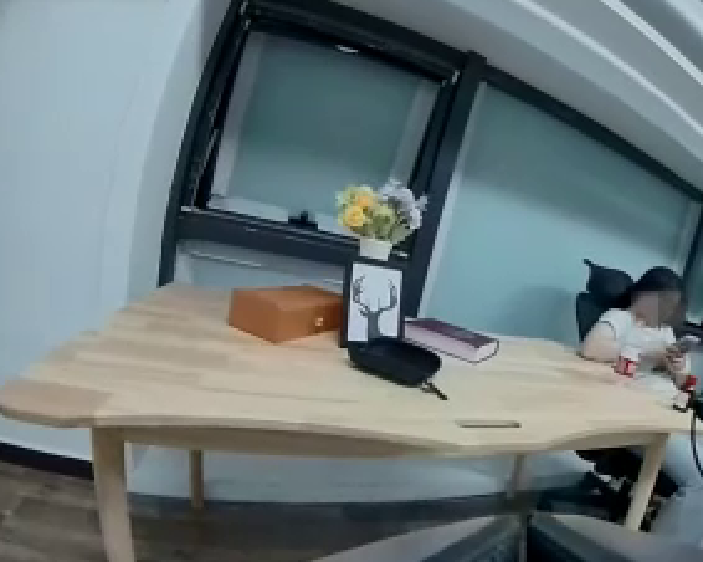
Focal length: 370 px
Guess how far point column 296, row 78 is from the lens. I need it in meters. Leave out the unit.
1.537
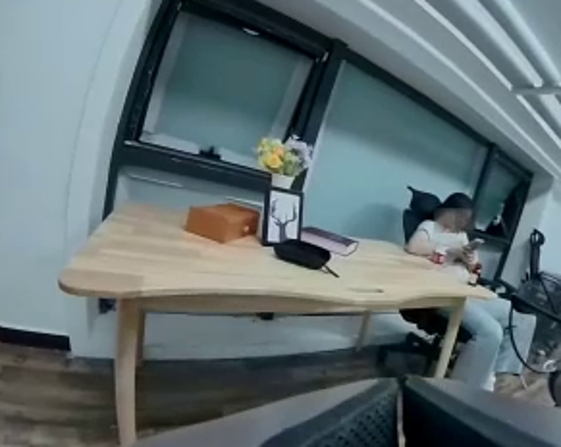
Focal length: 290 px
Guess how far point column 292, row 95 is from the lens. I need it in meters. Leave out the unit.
1.730
